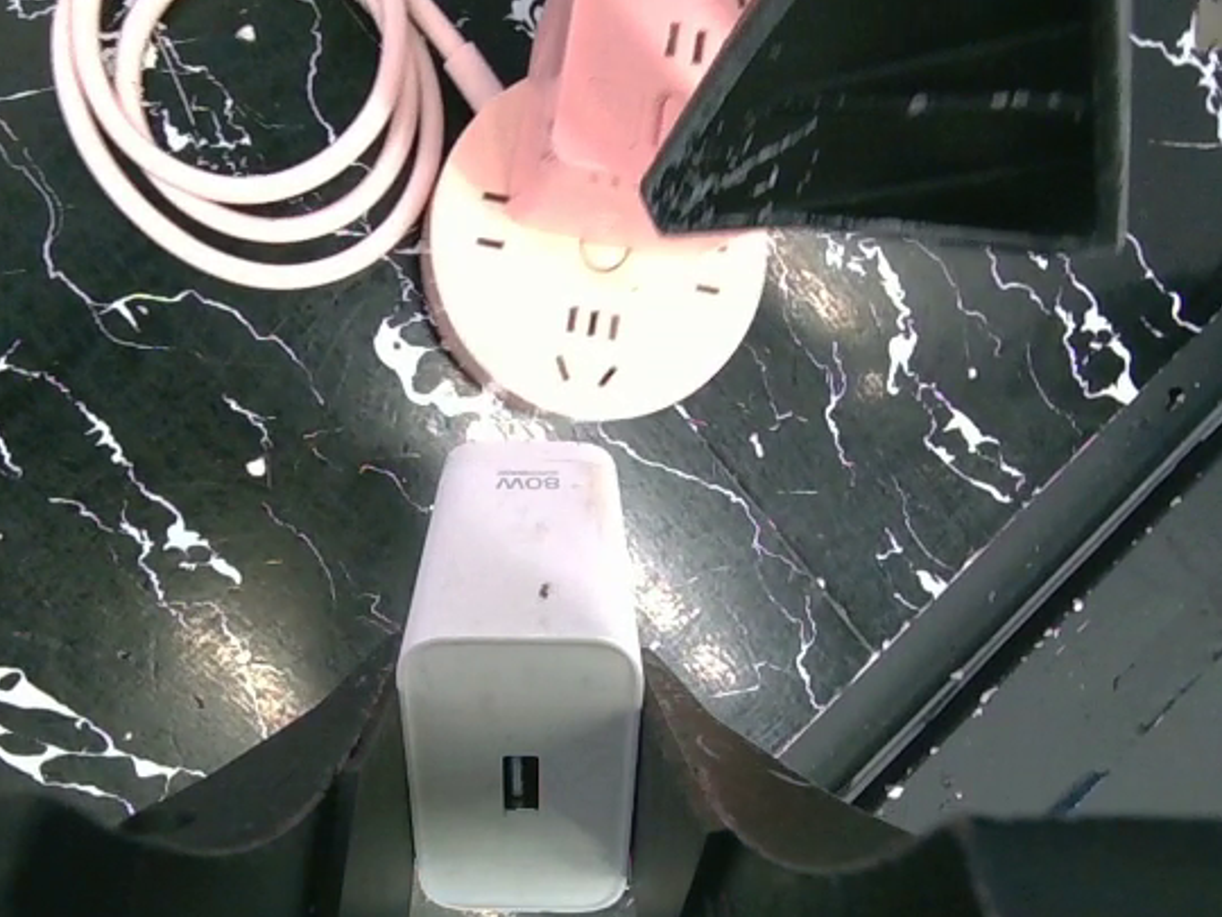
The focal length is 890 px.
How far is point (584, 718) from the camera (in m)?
0.11
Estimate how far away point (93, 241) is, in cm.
25.2
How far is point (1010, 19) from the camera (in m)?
0.12
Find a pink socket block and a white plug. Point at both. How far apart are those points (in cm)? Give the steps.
Pink socket block: pixel (621, 50), depth ≈ 19.0 cm
White plug: pixel (521, 673), depth ≈ 10.7 cm
Gap across the image ≈ 12.4 cm
Depth gap = 19.0 − 10.7 = 8.3 cm
Straight-line distance = √(gap across the image² + depth gap²) = √(12.4² + 8.3²) = 14.9 cm
